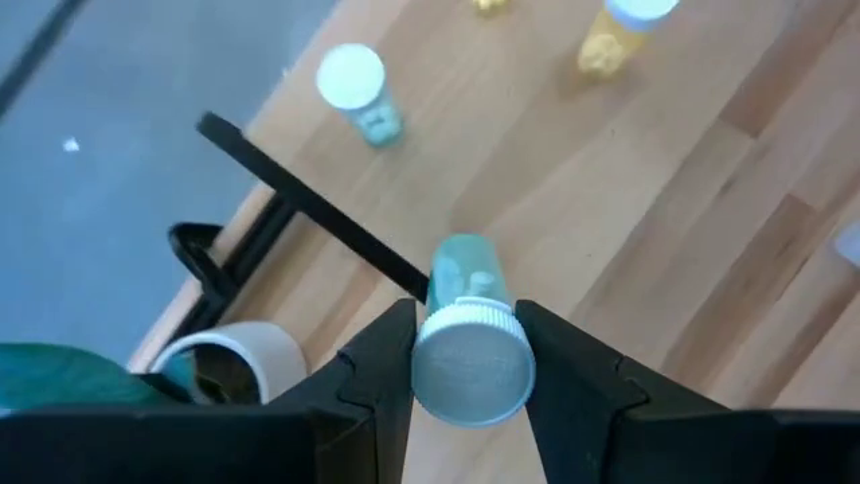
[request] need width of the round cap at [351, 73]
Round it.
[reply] About 3cm.
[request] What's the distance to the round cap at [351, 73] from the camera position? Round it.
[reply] About 17cm.
